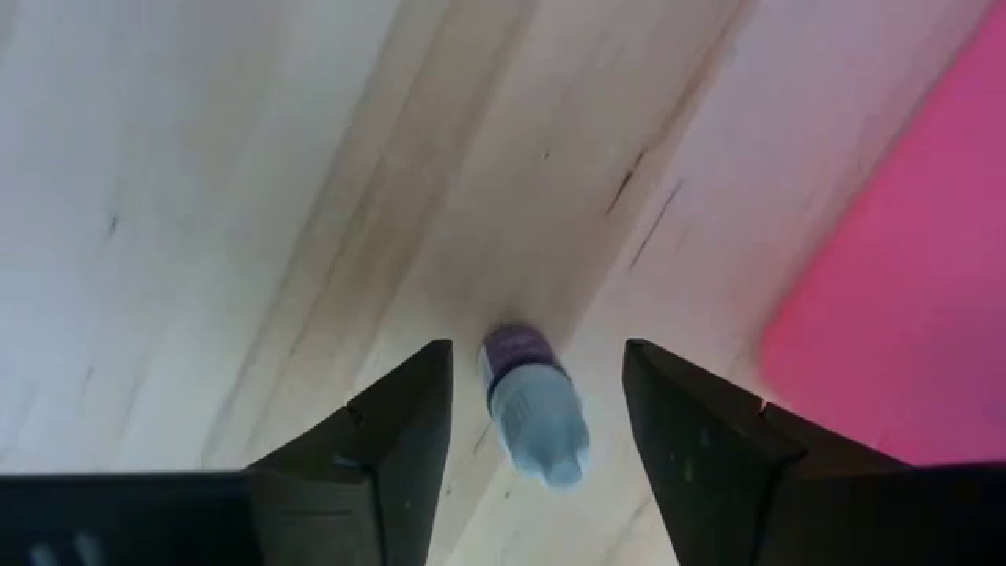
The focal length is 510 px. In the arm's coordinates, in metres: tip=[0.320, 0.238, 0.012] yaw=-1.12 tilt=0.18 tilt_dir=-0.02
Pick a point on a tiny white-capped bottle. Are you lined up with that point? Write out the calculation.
Tiny white-capped bottle: at (536, 409)
Spot straight below the gripper: (551, 371)
Gap right in the picture ~ -0.005 m
Gap up in the picture ~ -0.002 m
Picture right, in the arm's axes = (cos(yaw), sin(yaw)) = (cos(-1.12), sin(-1.12)) = (0.436, -0.900)
Picture up, in the arm's axes = (-sin(yaw), cos(yaw)) = (0.900, 0.436)
Move = gap right * picture right + gap up * picture up = -0.005 * (0.436, -0.900) + (-0.002) * (0.900, 0.436) = (-0.004, 0.004) m
Goal = tip + move = (0.320, 0.238) + (-0.004, 0.004) = (0.316, 0.242) m
Distance to move = sqrt((-0.004)**2 + 0.004**2) = 0.006 m
Lined up (within 0.02 m)? 0.006 < 0.02, so yes
